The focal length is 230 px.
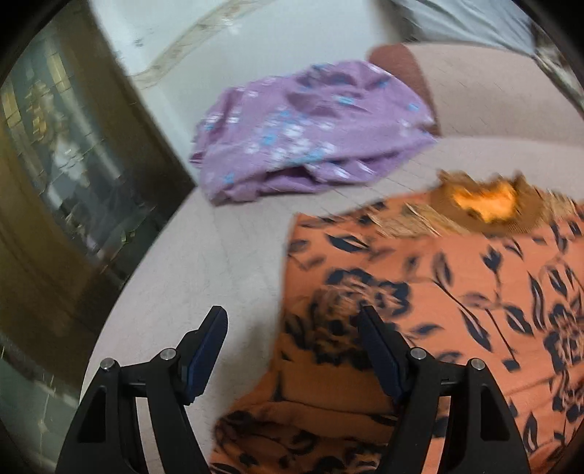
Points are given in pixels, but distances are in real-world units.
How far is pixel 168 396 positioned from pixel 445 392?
0.095 m

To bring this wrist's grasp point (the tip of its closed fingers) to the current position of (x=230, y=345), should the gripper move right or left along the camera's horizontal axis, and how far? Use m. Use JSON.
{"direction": "left", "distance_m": 0.056}

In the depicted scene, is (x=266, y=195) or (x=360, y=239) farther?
(x=266, y=195)

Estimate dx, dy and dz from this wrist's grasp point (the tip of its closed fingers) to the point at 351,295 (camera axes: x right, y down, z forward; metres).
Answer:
(0.042, -0.005, 0.017)

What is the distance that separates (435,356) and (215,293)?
0.744 feet

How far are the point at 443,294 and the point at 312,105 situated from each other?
348 mm

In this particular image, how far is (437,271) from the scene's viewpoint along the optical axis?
13.9cm

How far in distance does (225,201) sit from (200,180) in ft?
0.245

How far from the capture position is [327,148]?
11.15 inches

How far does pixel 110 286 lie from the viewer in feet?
1.908

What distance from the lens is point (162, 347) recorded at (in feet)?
0.704

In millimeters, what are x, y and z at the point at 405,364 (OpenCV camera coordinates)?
(41, 41, 66)

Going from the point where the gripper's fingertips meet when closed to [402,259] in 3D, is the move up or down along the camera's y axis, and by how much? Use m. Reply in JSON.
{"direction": "up", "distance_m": 0.028}

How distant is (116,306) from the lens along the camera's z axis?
33.8 cm

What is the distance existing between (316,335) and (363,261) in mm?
72

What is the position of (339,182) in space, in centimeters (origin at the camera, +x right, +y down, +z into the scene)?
(6.7, -9.4, 29.2)

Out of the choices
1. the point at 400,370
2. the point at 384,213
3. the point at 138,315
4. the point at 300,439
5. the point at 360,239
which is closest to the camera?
the point at 400,370

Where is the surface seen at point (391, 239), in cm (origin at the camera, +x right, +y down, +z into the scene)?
(9.5, -1.1, 19.5)

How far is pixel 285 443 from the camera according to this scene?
0.338 ft

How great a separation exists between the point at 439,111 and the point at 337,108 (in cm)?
22.9

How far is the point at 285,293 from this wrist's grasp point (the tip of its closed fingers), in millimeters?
46

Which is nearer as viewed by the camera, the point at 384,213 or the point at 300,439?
the point at 300,439

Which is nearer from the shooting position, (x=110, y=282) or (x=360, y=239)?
(x=360, y=239)

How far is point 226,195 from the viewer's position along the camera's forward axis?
1.194 ft

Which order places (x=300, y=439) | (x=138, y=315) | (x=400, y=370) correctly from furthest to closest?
(x=138, y=315), (x=300, y=439), (x=400, y=370)

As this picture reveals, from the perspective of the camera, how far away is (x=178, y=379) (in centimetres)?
6.2

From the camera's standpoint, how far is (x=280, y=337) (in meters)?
0.159
